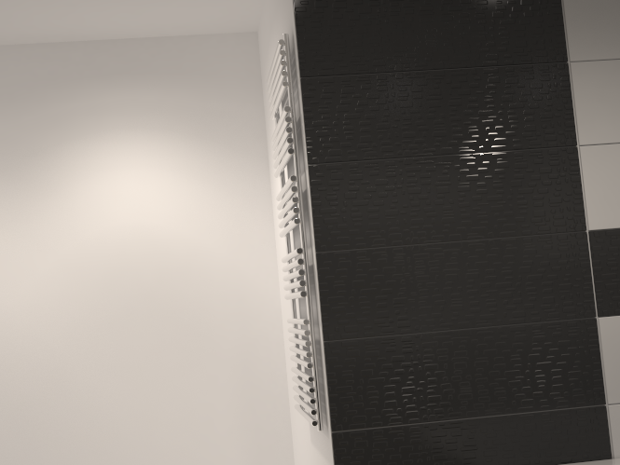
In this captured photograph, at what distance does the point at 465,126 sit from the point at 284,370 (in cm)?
154

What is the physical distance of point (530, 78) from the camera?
2.75 metres

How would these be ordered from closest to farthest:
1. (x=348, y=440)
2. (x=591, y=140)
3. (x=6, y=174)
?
(x=348, y=440)
(x=591, y=140)
(x=6, y=174)

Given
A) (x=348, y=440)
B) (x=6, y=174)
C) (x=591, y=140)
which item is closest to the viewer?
(x=348, y=440)

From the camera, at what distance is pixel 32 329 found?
3.60 m

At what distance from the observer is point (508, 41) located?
9.03 feet

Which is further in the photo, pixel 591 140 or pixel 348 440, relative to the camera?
pixel 591 140

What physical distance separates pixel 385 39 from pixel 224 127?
1287mm

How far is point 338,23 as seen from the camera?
2.68 metres

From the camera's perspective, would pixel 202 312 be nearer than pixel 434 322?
No

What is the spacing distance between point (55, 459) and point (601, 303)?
2.35 m

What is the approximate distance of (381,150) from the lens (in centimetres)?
266

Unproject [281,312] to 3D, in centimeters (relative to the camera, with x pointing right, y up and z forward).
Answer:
(-13, -37, 375)

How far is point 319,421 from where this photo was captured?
2.61 metres

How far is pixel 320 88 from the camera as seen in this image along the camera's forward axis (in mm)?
2649

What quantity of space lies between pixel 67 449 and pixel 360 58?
214cm

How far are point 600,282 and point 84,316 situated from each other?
216 cm

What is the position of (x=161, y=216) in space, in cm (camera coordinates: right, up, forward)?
(-67, 7, 372)

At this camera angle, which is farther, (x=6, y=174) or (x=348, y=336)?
(x=6, y=174)

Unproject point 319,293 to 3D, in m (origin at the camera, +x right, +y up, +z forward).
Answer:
(0.03, -0.19, 2.59)

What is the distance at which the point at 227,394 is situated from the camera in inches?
145

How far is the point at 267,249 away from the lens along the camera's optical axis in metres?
3.78

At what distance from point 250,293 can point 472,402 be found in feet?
4.58
